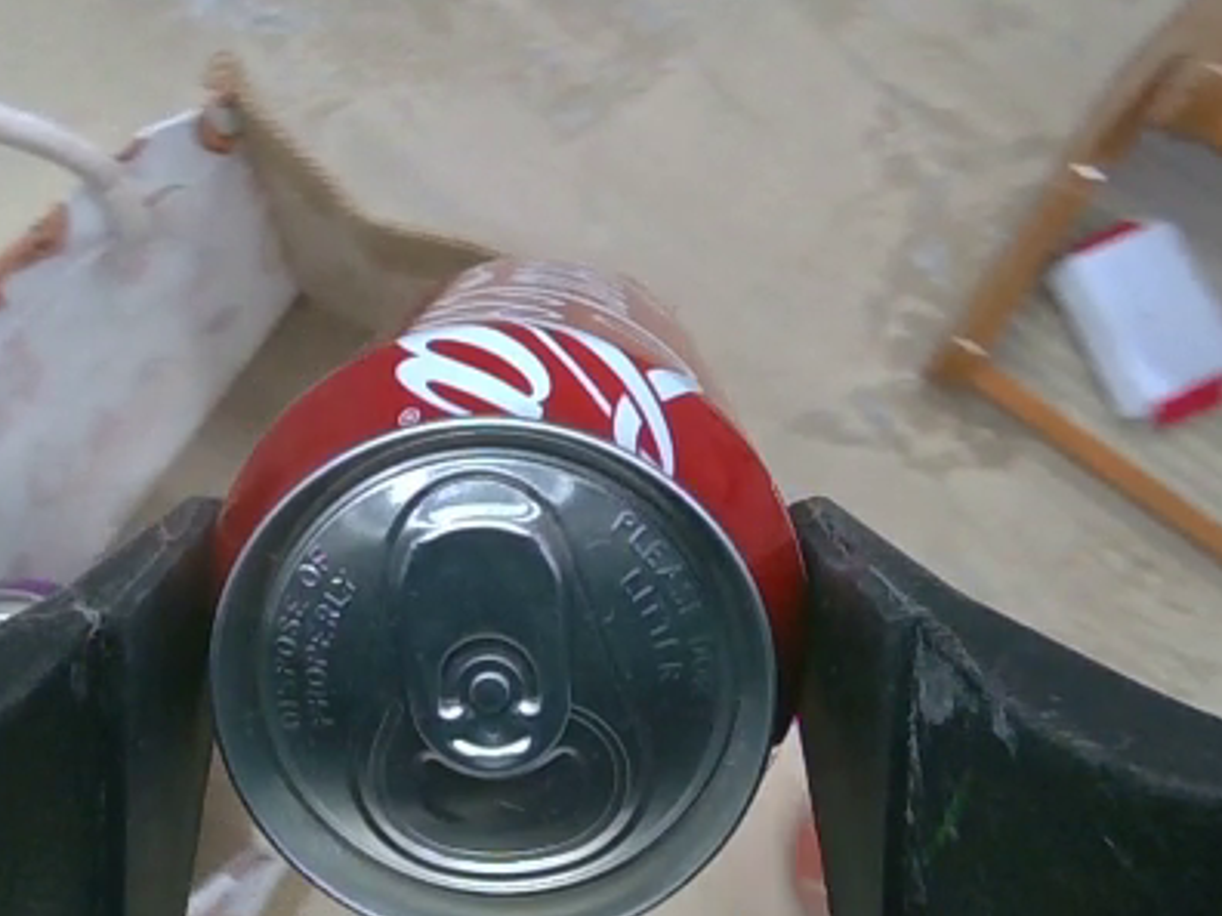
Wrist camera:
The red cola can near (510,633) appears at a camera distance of 4.5 in.
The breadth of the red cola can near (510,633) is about 2.5 in.
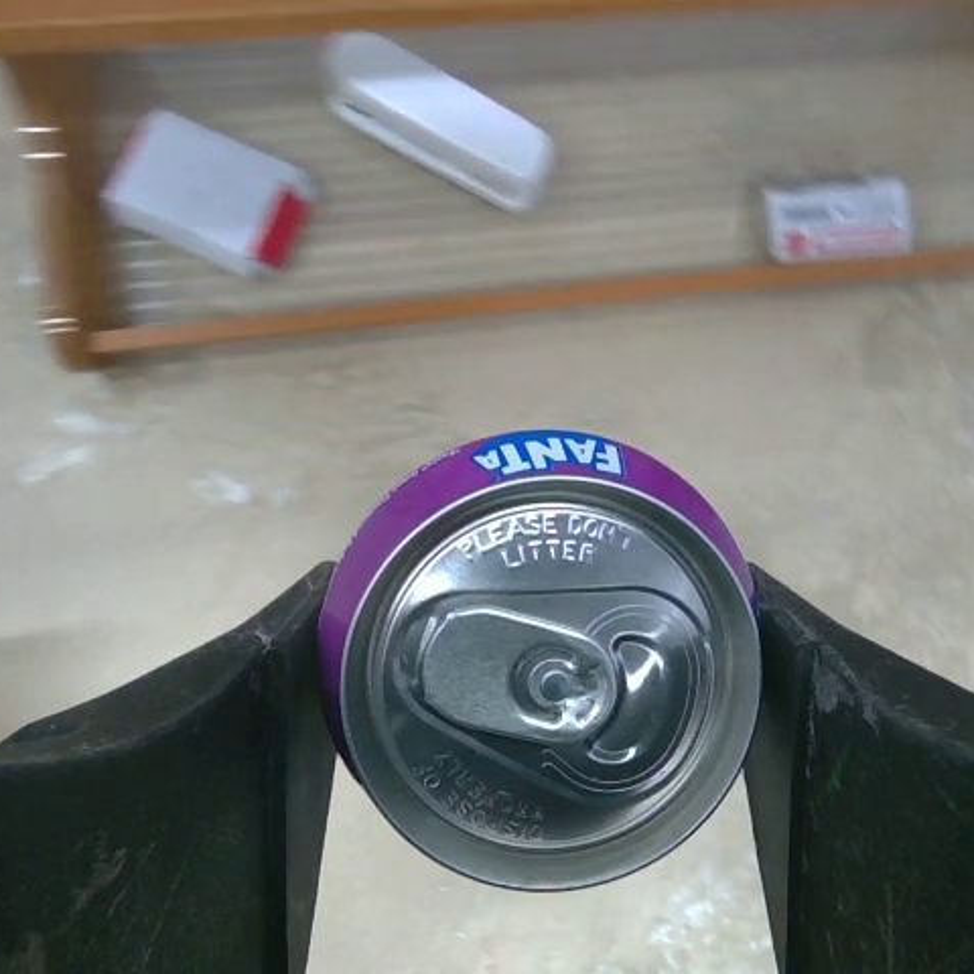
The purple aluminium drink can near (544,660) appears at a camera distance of 4.1 in.
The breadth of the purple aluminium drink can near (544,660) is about 2.4 in.
